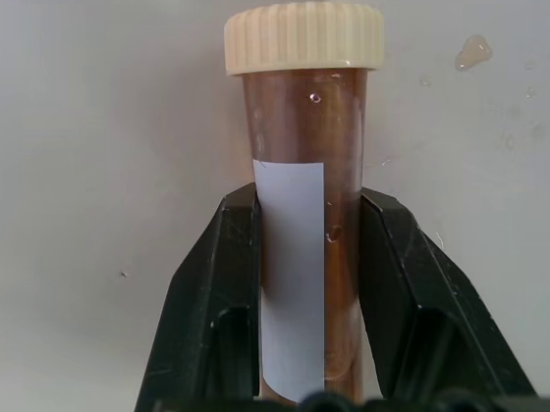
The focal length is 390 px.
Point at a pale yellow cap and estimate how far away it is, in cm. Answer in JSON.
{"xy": [311, 34], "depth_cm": 6.7}
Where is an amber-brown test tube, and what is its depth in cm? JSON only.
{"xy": [303, 58], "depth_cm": 6.8}
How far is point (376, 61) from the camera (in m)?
0.075
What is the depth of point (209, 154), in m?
0.103
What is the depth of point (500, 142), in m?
0.110
